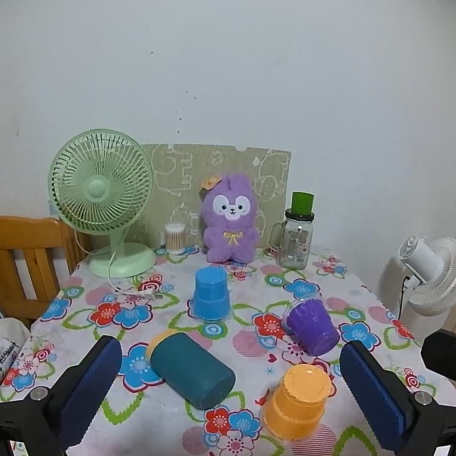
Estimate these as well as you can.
Set the gripper width for the purple plush toy at pixel column 230, row 206: how wide is it?
A: 2.9 inches B: 4.9 inches
B
Looking at the picture, what's the actual width of the blue cup at pixel column 210, row 302?
A: 9.3 inches B: 2.3 inches C: 5.8 inches D: 3.7 inches
B
Length of the blue cup at pixel column 210, row 302?
A: 2.1 inches B: 3.6 inches
B
What's the biggest dimension of the purple plush toy at pixel column 230, row 206?
A: 17.3 inches B: 8.5 inches
B
The orange cup at pixel column 294, row 410 from the blue cup at pixel column 210, row 302, distance?
A: 6.2 inches B: 9.3 inches
B
